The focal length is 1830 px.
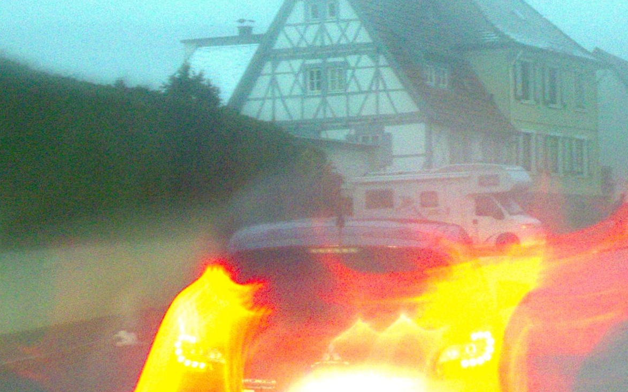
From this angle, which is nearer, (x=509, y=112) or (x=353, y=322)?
(x=353, y=322)

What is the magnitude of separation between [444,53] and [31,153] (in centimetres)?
4424

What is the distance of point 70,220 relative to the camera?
23.3 metres

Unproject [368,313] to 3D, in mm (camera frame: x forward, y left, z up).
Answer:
(7796, -232, -496)

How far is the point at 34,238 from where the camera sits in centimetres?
2324

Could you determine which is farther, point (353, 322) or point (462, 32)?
point (462, 32)

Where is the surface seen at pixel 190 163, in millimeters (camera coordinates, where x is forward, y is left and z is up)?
(27293, 1831, 483)

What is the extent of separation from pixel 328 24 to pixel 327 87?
224 centimetres

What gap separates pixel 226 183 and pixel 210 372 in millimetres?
21304

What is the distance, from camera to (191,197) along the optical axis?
2753 cm

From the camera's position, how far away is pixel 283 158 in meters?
32.3

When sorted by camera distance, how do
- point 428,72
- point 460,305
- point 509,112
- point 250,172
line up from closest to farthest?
1. point 460,305
2. point 250,172
3. point 428,72
4. point 509,112

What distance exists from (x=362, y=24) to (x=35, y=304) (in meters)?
43.4

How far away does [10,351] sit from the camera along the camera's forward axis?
66.3ft

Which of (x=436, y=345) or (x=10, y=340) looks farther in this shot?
(x=10, y=340)

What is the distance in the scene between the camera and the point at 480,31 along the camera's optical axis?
235 feet

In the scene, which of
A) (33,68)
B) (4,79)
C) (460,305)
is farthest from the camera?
(33,68)

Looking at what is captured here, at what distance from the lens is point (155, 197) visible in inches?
1035

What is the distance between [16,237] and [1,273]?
1.26m

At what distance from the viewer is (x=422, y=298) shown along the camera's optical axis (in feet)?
25.4

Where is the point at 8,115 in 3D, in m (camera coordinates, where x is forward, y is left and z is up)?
(20.98, 3.47, 0.91)

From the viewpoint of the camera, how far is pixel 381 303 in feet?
25.7

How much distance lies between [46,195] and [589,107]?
184ft
